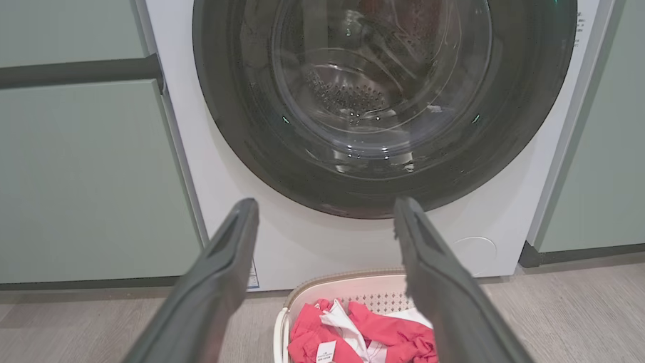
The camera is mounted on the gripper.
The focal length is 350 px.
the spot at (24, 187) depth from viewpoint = 23 inches
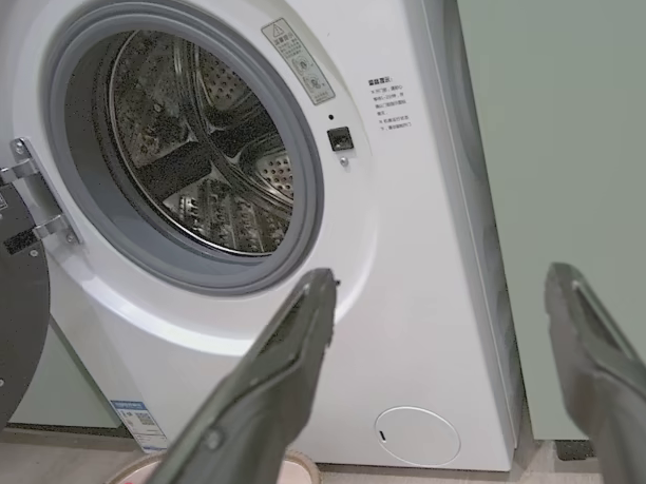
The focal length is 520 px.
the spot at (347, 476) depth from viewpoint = 30 inches
